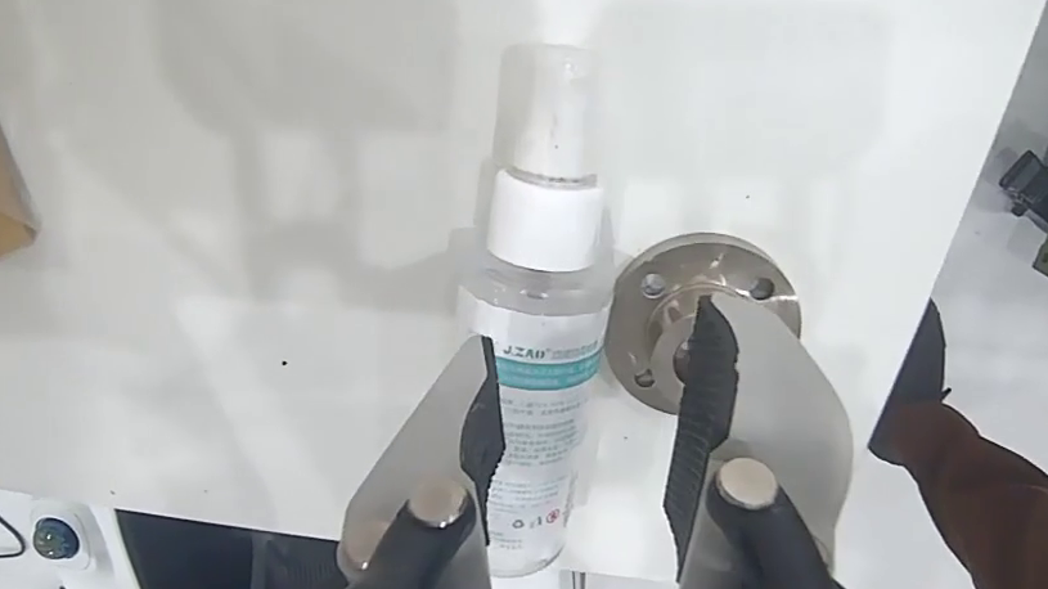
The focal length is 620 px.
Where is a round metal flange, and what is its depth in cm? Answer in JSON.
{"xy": [659, 288], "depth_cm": 17.0}
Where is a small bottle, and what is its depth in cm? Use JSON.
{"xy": [539, 288], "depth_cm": 14.6}
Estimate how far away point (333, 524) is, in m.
0.23
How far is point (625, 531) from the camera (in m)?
0.22
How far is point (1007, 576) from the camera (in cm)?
56.5
